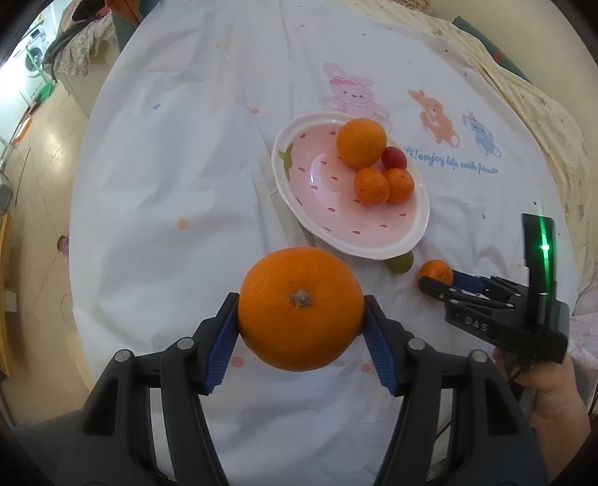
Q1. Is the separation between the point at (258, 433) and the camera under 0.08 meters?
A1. No.

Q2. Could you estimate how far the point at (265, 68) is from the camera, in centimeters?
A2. 27.4 centimeters.

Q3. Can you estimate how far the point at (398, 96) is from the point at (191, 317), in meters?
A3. 0.446 meters.

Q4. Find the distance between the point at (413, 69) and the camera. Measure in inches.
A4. 14.8 inches.

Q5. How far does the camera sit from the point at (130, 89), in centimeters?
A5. 19.5 centimeters.

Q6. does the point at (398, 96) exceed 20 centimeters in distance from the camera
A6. Yes.

